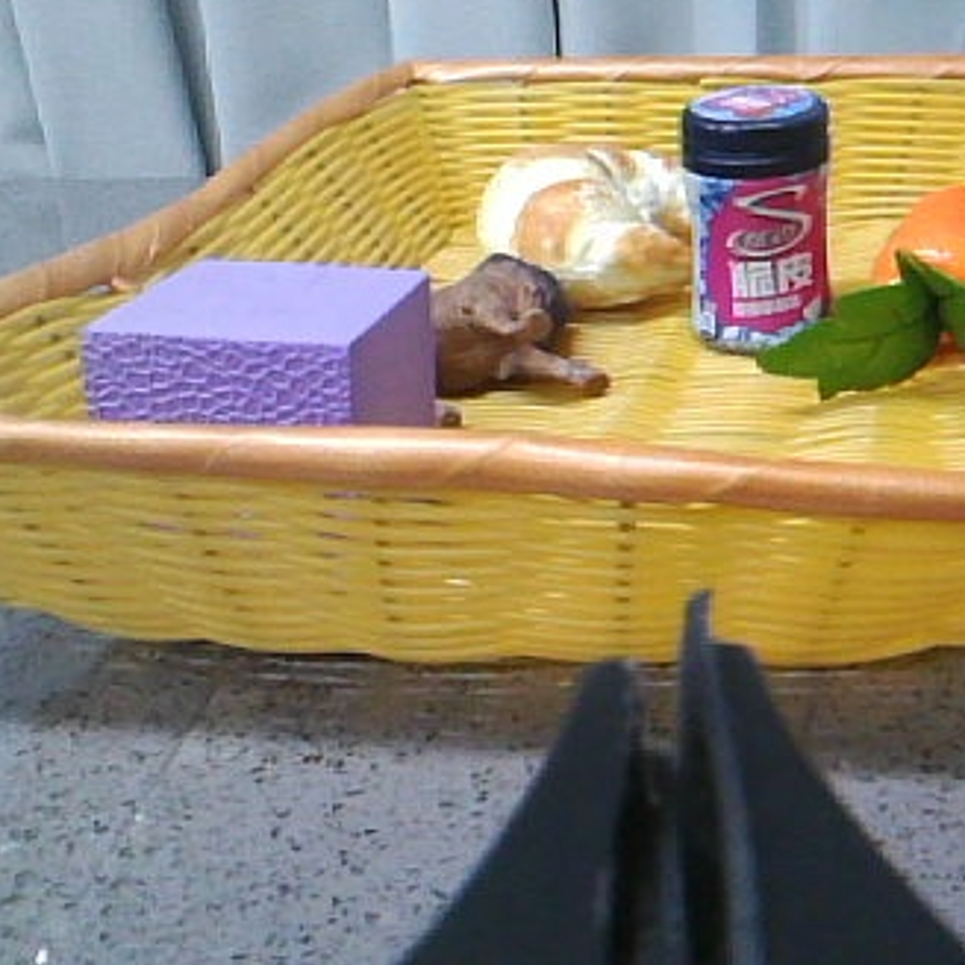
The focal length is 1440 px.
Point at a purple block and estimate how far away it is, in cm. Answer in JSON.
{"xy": [230, 342], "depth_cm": 30.6}
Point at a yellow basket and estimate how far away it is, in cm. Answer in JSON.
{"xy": [884, 522], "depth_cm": 24.7}
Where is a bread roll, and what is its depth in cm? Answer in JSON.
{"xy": [598, 213], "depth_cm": 49.4}
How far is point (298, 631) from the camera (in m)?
0.293
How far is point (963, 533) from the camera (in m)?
0.250
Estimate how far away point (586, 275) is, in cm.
49.2
